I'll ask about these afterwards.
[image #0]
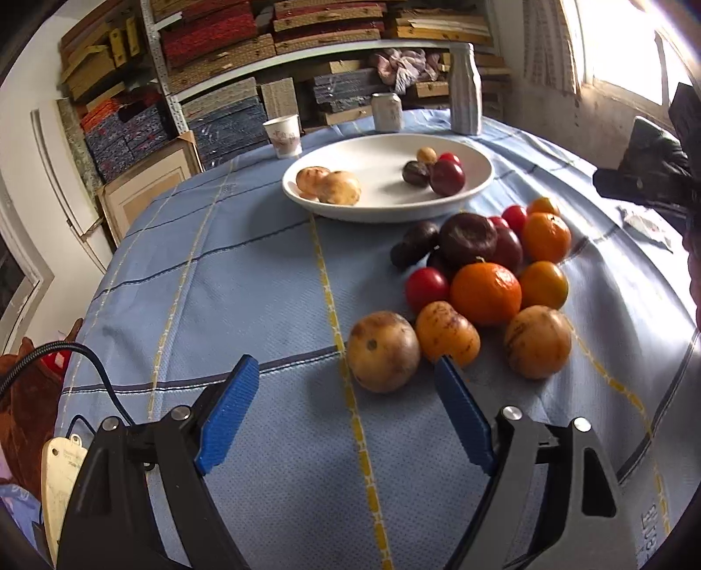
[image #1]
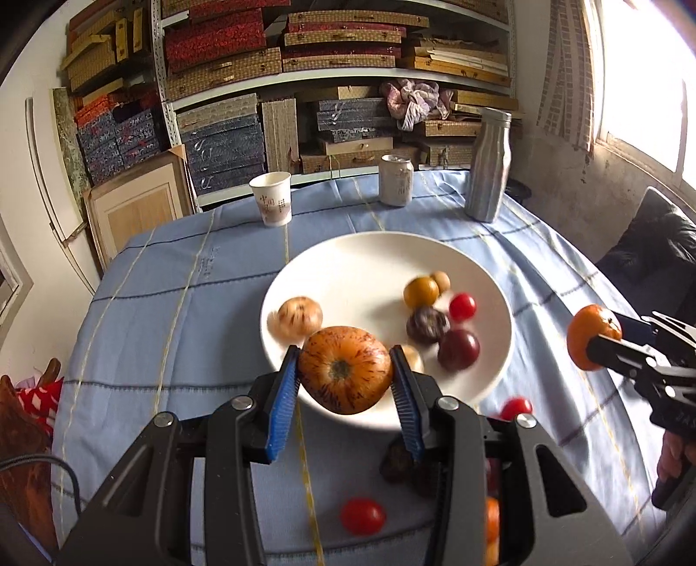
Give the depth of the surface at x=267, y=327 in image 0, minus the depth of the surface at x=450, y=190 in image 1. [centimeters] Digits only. -34
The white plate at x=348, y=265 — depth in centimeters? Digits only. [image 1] 34
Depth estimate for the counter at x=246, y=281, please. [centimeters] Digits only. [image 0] 24
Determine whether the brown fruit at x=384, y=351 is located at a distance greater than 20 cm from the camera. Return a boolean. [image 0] false
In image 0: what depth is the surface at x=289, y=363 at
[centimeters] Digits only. 17
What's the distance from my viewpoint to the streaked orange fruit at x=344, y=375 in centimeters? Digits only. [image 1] 10
